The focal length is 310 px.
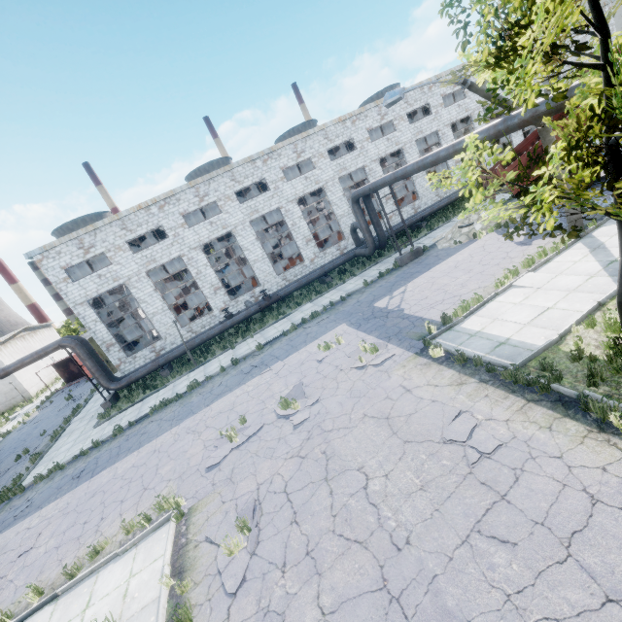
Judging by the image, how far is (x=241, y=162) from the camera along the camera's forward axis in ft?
81.3

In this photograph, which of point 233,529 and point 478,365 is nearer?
point 233,529

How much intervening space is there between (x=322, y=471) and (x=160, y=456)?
24.5 ft

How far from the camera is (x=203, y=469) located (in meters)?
9.71

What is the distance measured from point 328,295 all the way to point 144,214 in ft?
49.9

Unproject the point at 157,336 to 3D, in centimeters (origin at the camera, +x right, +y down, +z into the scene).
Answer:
(-1836, 309, 3731)

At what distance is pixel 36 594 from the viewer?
7.92 m

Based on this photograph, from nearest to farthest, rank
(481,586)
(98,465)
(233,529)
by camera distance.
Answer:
(481,586), (233,529), (98,465)

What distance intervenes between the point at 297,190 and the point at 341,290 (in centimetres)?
1123

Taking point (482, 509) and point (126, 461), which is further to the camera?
point (126, 461)

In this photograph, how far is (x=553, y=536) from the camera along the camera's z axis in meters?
4.45

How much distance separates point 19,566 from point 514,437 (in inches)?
566

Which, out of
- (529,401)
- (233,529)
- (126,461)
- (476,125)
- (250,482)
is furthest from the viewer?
(476,125)

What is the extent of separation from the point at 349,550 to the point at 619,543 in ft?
12.7

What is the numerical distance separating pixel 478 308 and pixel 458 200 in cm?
2294

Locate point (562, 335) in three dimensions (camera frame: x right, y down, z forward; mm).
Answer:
(6330, 624, 7836)

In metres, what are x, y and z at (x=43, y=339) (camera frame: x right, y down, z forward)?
(-42.35, 4.53, 49.19)

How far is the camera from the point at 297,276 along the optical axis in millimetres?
27875

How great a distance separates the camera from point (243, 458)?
933cm

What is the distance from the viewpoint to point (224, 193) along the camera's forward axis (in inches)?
981

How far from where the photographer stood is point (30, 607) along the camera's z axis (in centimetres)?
779

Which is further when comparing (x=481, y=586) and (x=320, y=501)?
(x=320, y=501)

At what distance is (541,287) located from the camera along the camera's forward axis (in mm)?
10344
